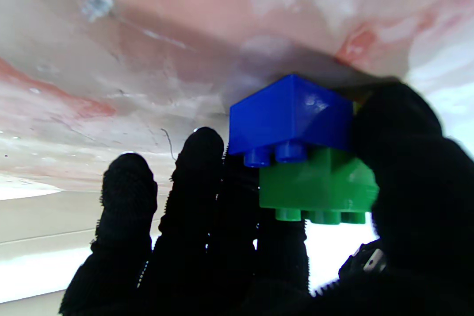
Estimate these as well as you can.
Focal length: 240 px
Hey, quick question: would the blue brick located at x=292, y=117 be too wide for the gripper if the fingers open to 4 centimetres? Answer in JSON. Answer: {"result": false}
Express, in the camera's frame, the shift needed to bring the green brick located at x=324, y=186 to the location of the blue brick located at x=292, y=117: left/right, up/down, forward/back. Answer in cm. Use signs: + is left and up and forward. Answer in JSON. Answer: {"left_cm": 1.1, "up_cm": 2.0, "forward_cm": -0.5}
